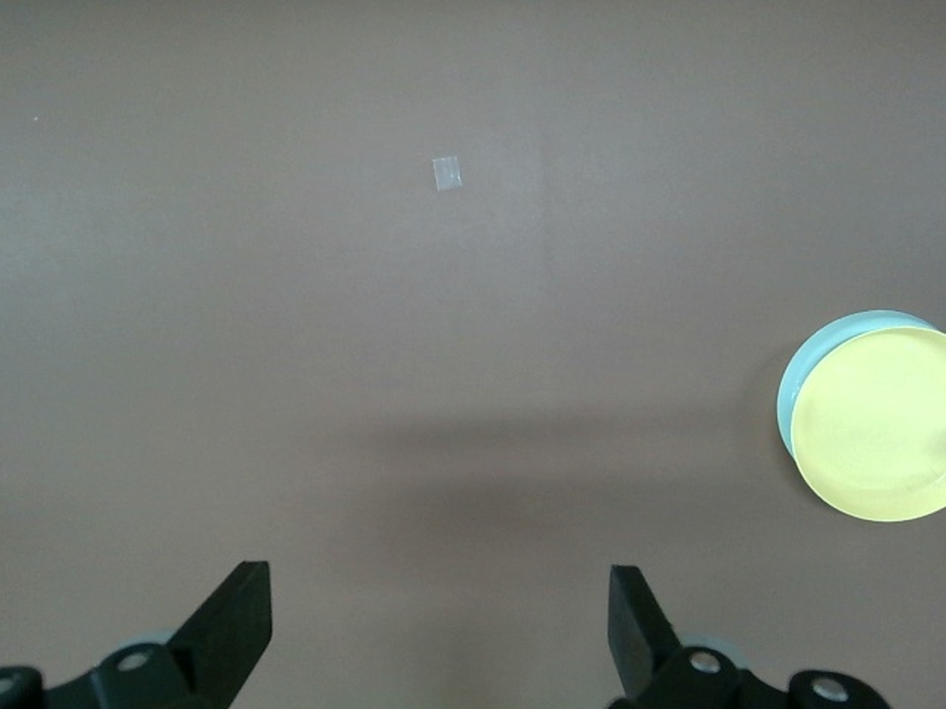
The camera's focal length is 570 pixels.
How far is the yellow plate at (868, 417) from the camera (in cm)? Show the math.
Real size: about 18.0 cm
Edge pixels: (868, 334), (868, 519)
Apparent size = 519 - 334 = 185 px
Depth = focal length * real size / apparent size = 570 * 18.0 / 185 = 55.5 cm
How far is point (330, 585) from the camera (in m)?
0.619
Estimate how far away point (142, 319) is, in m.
0.592
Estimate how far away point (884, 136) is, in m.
0.517
